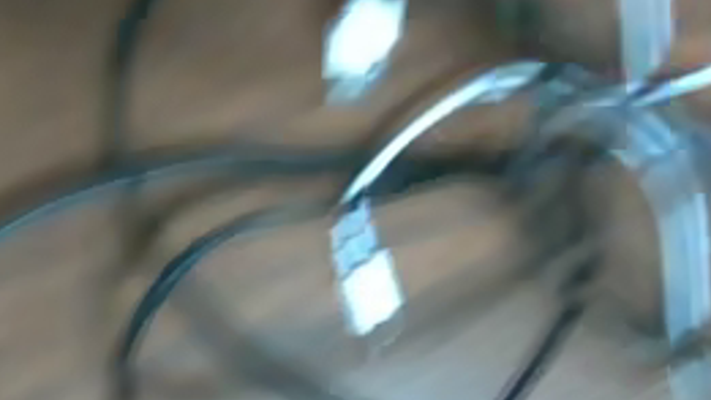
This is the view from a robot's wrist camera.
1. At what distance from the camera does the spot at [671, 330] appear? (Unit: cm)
26.5 cm.
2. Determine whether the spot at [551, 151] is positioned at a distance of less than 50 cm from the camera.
Yes.
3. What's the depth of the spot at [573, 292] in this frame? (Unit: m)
0.262 m.
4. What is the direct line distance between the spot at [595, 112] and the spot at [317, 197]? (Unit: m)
0.086 m.
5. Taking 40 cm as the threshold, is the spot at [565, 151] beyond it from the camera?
No.
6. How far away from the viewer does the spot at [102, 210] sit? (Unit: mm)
244 mm.
